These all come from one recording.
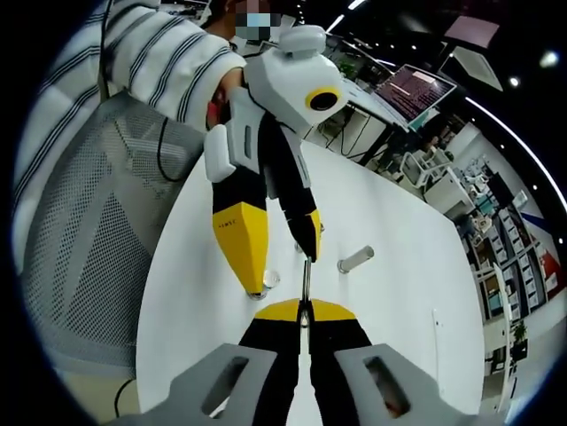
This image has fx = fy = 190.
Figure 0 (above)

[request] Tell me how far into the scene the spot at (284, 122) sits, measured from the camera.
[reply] 14.7 centimeters
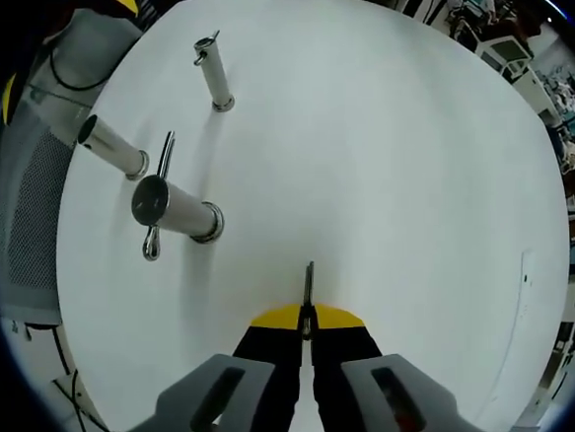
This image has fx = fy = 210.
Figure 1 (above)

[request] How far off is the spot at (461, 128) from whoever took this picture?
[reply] 15.7 centimeters
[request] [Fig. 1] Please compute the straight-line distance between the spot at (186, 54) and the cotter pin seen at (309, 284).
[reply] 25.5 centimeters
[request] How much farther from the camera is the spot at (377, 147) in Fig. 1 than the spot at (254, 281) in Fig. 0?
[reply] 5.1 centimeters
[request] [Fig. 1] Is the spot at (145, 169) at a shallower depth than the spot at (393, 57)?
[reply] yes
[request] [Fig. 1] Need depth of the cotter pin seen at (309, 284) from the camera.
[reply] 12.3 centimeters
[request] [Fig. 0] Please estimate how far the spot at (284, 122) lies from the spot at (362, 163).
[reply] 74.1 centimeters
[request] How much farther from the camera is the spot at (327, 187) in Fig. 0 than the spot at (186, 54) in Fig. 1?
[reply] 24.6 centimeters
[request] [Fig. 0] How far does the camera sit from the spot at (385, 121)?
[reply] 43.6 centimeters
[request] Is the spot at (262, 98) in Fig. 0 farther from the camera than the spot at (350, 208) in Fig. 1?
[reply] no
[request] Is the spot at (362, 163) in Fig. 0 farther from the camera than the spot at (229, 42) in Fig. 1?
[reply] yes
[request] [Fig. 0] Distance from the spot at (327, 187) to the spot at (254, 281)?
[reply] 33.9 centimeters
